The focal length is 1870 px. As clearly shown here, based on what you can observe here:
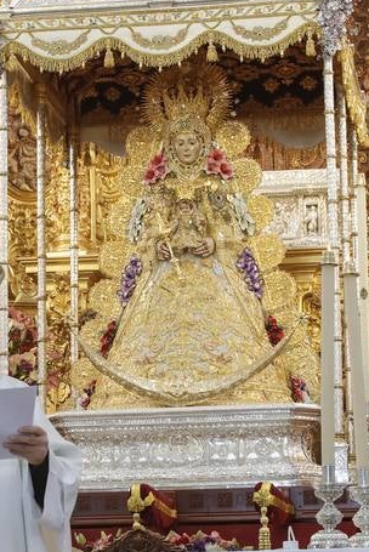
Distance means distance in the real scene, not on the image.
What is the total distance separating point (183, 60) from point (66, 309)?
2018 millimetres

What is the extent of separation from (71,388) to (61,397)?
585 mm

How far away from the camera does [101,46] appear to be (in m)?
9.45

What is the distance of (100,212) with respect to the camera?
37.2 feet

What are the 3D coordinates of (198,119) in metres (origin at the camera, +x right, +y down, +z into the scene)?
(0.07, -0.81, 9.74)

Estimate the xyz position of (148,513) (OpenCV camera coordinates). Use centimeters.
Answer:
(-16, 104, 816)

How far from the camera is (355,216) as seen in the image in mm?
9453

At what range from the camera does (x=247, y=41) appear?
9.27 meters

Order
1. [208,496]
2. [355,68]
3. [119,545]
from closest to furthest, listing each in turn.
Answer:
[119,545] → [208,496] → [355,68]

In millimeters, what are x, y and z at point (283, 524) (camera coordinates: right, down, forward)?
(443, 1112, 8330)

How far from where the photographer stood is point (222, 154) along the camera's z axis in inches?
377

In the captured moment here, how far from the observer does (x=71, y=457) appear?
541 centimetres

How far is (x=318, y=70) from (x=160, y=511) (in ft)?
9.66

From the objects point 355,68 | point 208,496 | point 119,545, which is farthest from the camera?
point 355,68

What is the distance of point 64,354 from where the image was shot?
10764 mm

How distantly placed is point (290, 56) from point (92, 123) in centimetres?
119

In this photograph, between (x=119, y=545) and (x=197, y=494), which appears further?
(x=197, y=494)

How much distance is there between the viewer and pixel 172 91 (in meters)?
9.84

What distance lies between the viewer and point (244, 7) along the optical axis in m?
9.30

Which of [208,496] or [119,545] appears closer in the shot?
[119,545]

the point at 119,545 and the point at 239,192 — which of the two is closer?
the point at 119,545

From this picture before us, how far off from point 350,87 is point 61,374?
92.2 inches

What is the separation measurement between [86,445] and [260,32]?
7.24 feet
